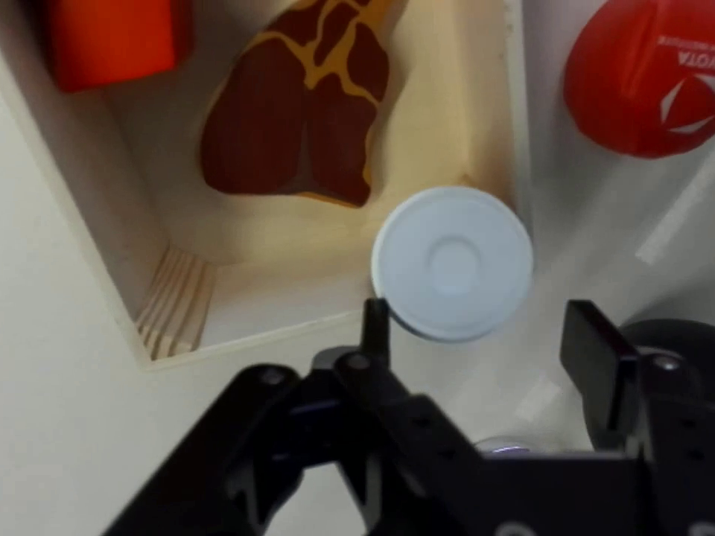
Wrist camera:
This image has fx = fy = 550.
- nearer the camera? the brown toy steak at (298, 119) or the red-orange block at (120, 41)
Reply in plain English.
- The closer one is the red-orange block.
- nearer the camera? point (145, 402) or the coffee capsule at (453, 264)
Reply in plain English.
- The closer one is the coffee capsule at (453, 264).
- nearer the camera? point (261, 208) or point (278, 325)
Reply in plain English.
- The closer one is point (278, 325).
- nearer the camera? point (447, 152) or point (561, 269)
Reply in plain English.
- The closer one is point (447, 152).
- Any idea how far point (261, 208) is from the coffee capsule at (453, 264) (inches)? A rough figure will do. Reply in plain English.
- Straight line: 4 in.
